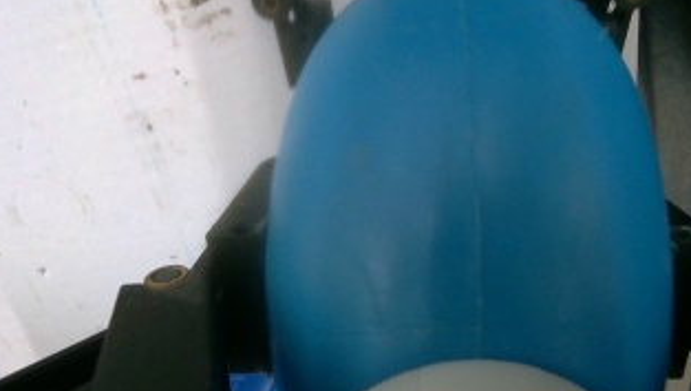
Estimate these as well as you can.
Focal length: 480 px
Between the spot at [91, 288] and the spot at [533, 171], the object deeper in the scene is the spot at [91, 288].
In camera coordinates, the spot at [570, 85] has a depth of 6.6 cm.
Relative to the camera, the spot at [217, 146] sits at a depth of 30.8 cm.
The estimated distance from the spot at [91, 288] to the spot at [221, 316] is 34.3 cm.
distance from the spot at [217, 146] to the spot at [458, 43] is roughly 25.8 cm
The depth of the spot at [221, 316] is 7.5 cm.
